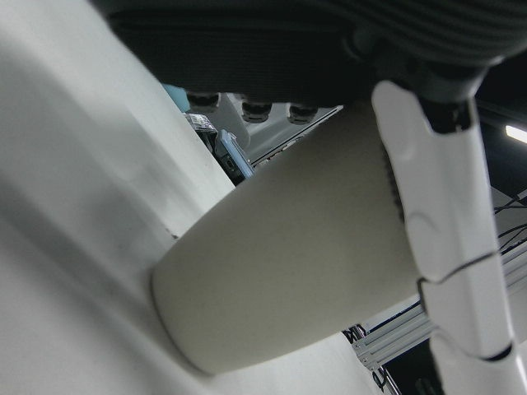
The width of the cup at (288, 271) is 5.9cm.
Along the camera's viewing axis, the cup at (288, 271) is 11.4cm out.
